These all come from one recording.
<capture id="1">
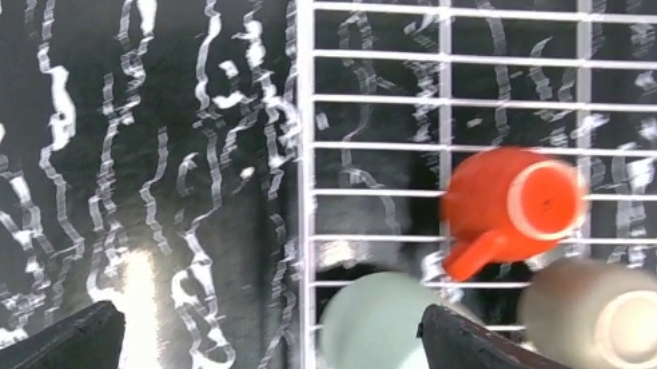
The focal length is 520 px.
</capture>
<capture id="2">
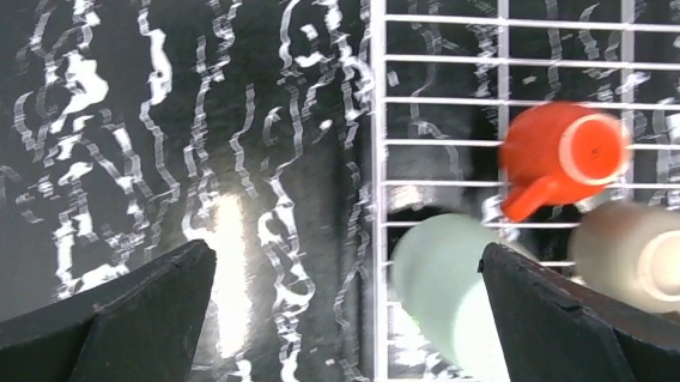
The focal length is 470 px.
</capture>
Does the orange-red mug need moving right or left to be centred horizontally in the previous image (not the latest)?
left
